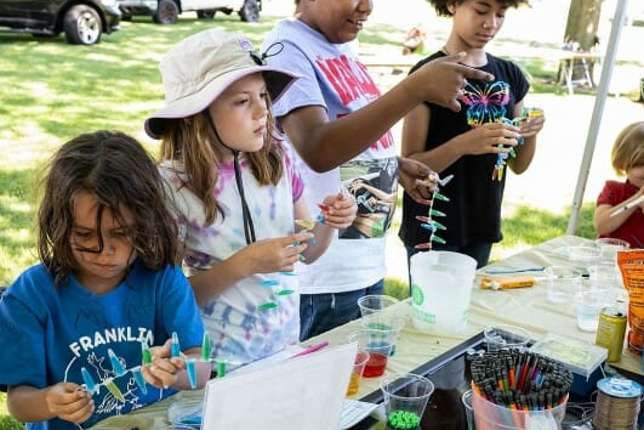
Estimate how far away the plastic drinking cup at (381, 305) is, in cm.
212.1
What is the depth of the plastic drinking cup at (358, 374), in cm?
174.4
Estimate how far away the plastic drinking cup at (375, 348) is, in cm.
191.5
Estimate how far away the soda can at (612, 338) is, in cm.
199.9
